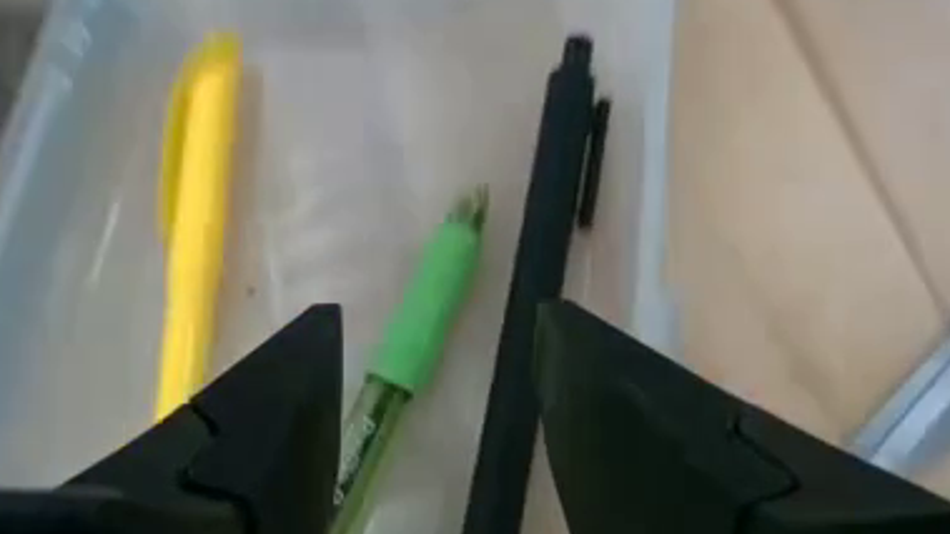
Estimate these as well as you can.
**Question:** How far are the fingers' ends from the yellow pen near (201, 219)? A rough figure will do.
**Answer:** 9 centimeters

**Question:** Does the black pen near (540, 279) lie on the left-hand or right-hand side of the gripper?
**Answer:** Right

**Question:** camera to the green pen near (427, 312) distance pls
A rough figure will do.
**Answer:** 16 centimeters

**Question:** how far do the fingers have to go forward to get to the black pen near (540, 279)
A rough figure will do.
**Answer:** 5 centimeters

